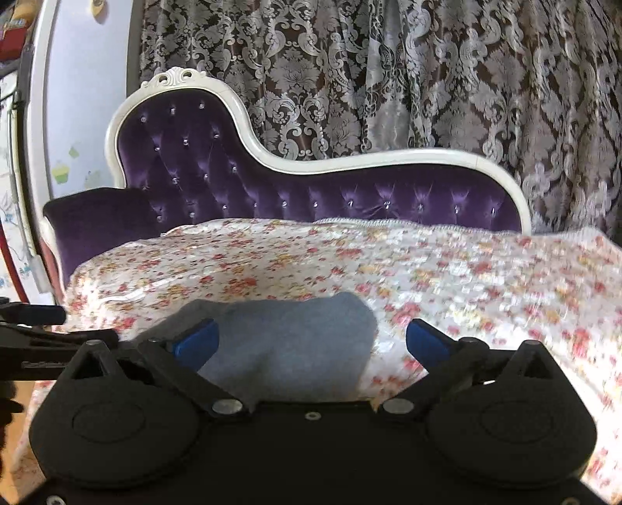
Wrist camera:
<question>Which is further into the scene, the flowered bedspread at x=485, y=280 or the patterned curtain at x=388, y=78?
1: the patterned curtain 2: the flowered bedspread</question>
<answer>1</answer>
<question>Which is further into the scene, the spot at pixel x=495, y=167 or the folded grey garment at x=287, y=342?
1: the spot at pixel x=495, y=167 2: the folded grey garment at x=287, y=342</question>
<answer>1</answer>
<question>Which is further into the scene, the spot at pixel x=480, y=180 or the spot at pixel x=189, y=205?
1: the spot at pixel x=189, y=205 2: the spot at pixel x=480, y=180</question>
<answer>1</answer>
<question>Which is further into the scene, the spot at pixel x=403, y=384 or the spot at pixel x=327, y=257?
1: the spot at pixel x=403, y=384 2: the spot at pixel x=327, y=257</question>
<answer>2</answer>
